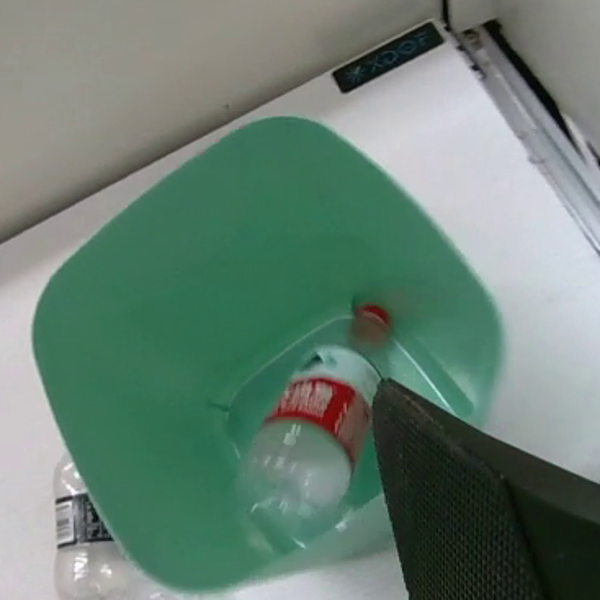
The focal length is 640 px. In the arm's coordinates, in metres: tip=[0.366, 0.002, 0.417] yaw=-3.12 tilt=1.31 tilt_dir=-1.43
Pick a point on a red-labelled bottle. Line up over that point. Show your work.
Red-labelled bottle: pixel (313, 435)
Where the gripper would land: (401, 533)
Error right in the image ≈ -0.036 m
Error up in the image ≈ 0.053 m
Image right, in the arm's axes = (cos(yaw), sin(yaw)) = (cos(-3.12), sin(-3.12)) = (-1.000, -0.022)
Image up, in the arm's axes = (-sin(yaw), cos(yaw)) = (0.022, -1.000)
Move = error right * image right + error up * image up = -0.036 * (-1.000, -0.022) + 0.053 * (0.022, -1.000) = (0.037, -0.052) m
New position = tip + move = (0.366, 0.002) + (0.037, -0.052) = (0.403, -0.050) m
Length of the move = sqrt(0.037^2 + (-0.052)^2) = 0.064 m
Lined up to begin with (within 0.02 m)? 0.064 >= 0.02, so no
